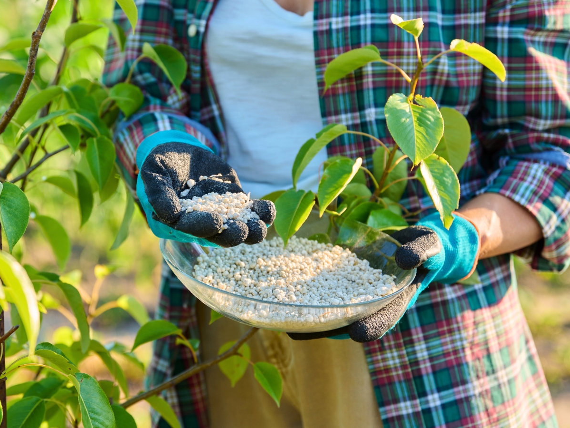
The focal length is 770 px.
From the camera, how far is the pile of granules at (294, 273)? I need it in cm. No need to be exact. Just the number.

78

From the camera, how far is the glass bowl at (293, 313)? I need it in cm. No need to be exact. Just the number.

68

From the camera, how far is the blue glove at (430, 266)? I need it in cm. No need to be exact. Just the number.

75

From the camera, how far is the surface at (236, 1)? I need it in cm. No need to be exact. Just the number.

93

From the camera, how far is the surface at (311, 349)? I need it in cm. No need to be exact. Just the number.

88

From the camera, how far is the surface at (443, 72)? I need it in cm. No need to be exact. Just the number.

85

